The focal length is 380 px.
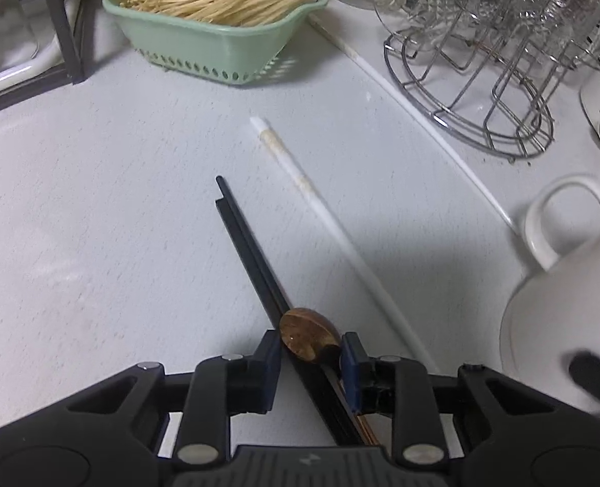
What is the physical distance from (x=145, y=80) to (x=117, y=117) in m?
0.038

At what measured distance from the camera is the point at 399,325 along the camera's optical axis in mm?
183

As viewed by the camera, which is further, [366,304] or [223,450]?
[366,304]

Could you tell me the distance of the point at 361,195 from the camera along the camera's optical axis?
0.713ft

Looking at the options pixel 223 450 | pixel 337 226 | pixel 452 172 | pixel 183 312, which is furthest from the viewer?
pixel 452 172

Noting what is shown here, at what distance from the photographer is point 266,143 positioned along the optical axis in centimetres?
22.4

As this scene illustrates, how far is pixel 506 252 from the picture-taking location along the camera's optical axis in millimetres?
215

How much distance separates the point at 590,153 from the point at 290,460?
0.387 metres

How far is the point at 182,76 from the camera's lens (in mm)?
244

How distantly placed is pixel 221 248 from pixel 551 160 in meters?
0.270

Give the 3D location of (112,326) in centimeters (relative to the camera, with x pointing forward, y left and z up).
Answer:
(16.5, 8.9, -3.9)

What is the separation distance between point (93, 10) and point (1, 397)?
33.4 centimetres

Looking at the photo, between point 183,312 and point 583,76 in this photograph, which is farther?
point 583,76

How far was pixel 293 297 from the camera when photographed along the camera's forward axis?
0.606ft

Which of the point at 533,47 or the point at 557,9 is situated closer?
the point at 557,9

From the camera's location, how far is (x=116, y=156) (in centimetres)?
20.7

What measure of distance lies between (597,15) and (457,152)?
23.9 cm

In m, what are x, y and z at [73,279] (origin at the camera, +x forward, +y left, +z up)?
(0.171, 0.115, -0.018)

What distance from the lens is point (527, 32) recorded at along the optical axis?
249mm

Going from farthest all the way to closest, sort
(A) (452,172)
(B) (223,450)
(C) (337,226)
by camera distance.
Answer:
(A) (452,172), (C) (337,226), (B) (223,450)

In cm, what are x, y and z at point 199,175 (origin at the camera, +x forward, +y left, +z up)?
(20.9, 5.6, 3.8)

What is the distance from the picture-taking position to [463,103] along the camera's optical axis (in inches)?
10.80

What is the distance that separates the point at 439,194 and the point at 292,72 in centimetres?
13.5
